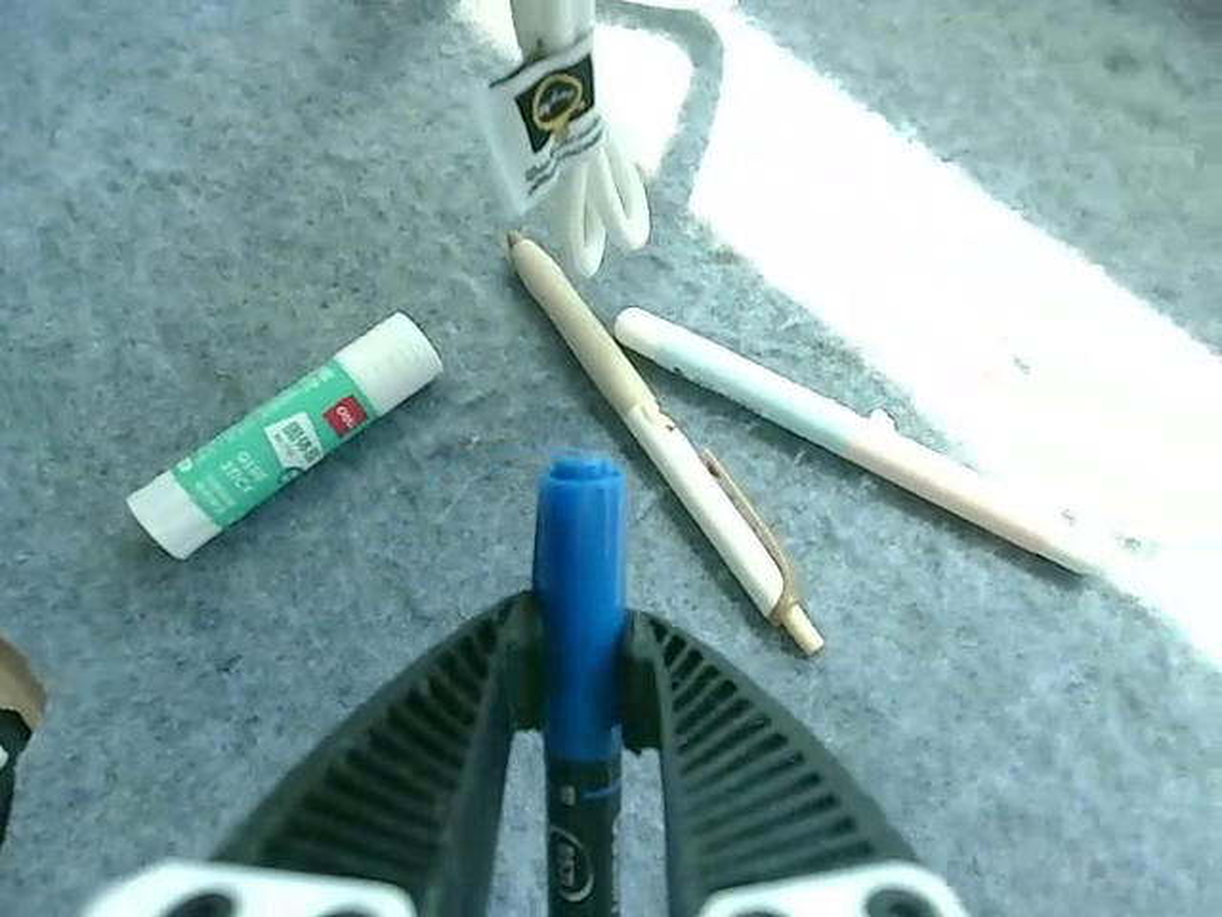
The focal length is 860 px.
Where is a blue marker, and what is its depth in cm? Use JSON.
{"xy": [579, 554], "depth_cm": 11.8}
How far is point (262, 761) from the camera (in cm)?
19.8
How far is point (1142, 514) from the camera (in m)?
0.233
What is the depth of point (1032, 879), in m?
0.196
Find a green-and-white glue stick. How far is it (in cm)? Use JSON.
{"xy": [287, 436], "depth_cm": 21.0}
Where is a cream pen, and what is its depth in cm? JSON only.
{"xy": [657, 440], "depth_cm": 22.3}
